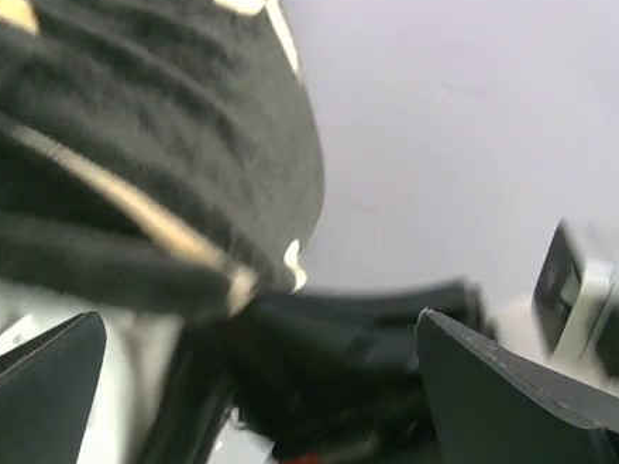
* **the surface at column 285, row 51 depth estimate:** 16.4 inches
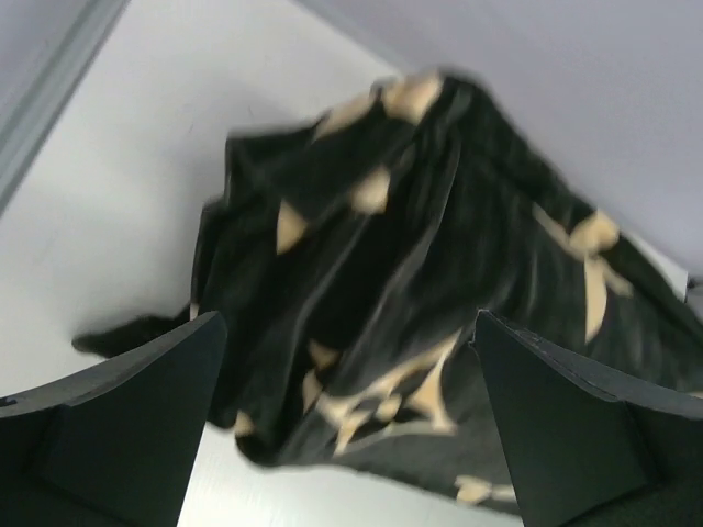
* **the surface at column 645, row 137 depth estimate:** 24.4 inches
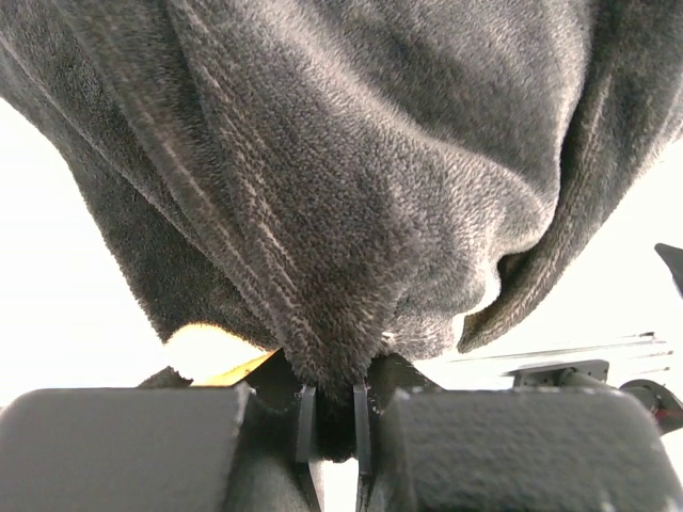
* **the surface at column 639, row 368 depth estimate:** 27.2 inches
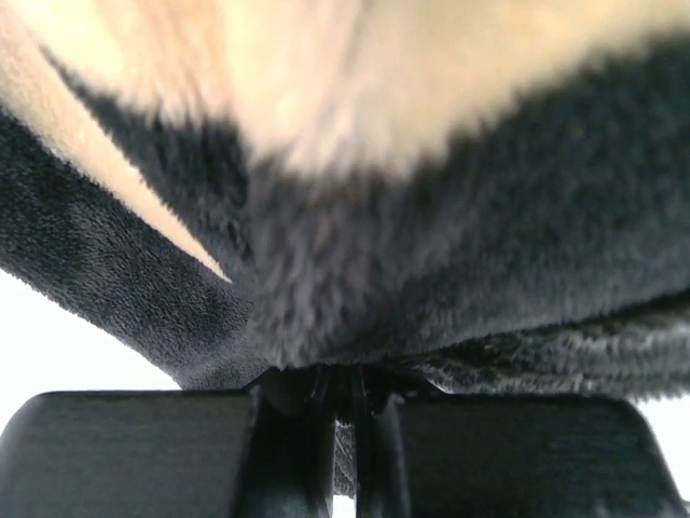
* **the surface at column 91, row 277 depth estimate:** 5.1 inches
